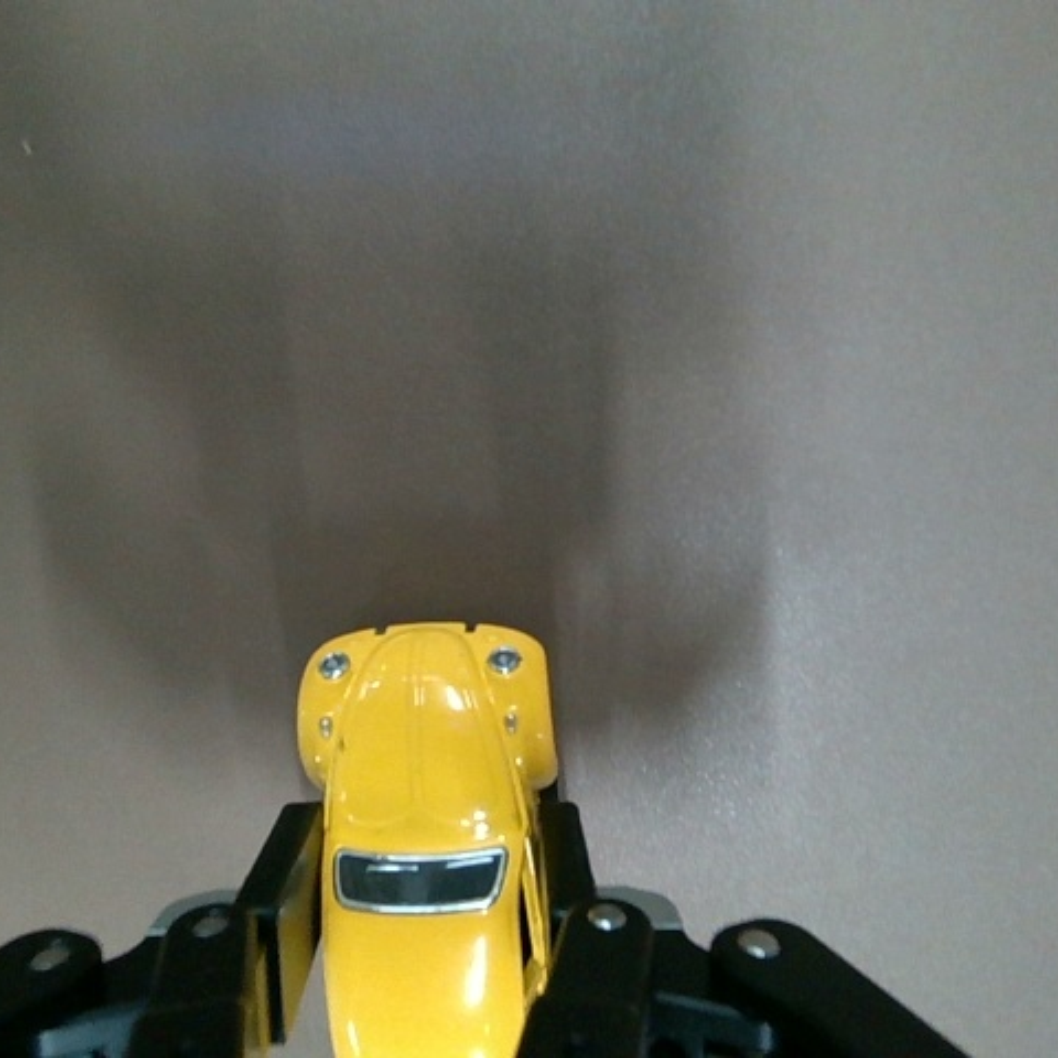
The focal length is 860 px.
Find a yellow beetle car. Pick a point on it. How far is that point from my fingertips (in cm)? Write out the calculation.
Where the fingertips would meet: at (432, 843), depth ≈ 16.4 cm
Yellow beetle car: at (426, 743), depth ≈ 13.3 cm
Ahead = object depth − fingertip depth = 13.3 − 16.4 = -3.1 cm
Right of the fingertips ≈ 0.1 cm
Down from the fingertips ≈ -2.7 cm
Total distance = √(ahead² + right² + down²) = √((-3.1)² + 0.1² + (-2.7)²) = 4.1 cm
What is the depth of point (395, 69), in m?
0.148
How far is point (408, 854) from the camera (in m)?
0.127
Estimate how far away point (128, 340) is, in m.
0.160
